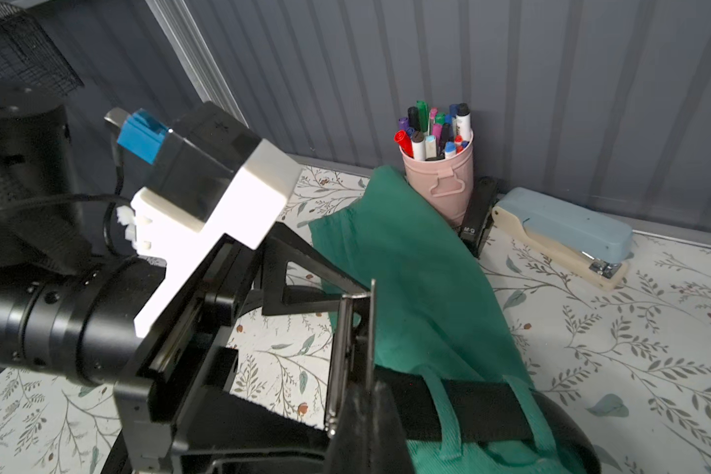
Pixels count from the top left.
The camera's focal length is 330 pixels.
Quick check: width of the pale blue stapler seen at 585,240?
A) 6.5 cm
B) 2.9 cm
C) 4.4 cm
A
